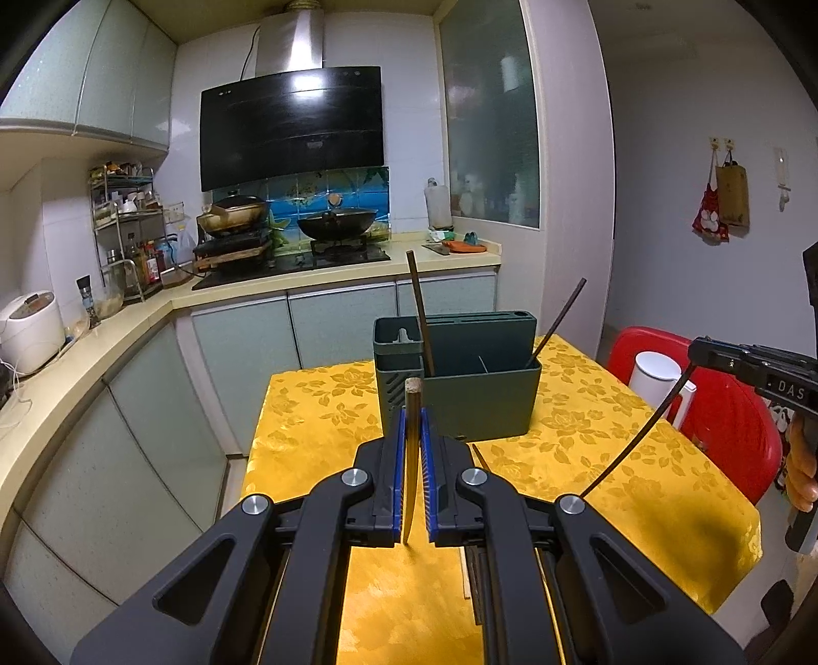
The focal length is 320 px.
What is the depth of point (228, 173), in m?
1.080
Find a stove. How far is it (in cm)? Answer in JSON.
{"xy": [347, 252], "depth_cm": 123.1}
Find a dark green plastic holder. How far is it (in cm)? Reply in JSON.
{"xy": [481, 391], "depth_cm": 38.2}
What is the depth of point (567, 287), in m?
0.903
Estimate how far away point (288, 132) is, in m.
1.081
